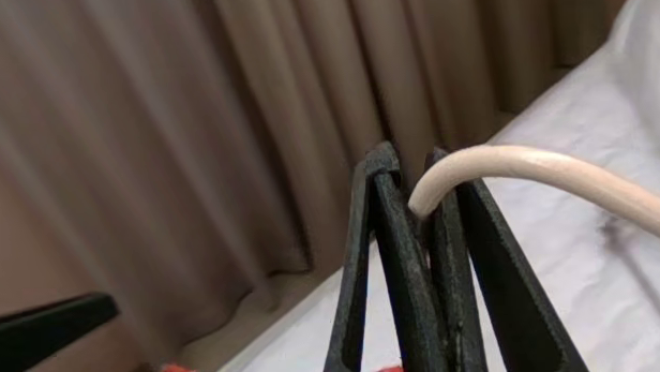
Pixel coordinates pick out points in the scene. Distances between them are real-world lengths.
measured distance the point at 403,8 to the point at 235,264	0.8 m.
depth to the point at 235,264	1.9 m.
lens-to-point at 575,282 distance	1.0 m.
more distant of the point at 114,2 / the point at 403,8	The point at 403,8.
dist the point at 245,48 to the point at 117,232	0.5 m.
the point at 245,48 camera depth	1.6 m.
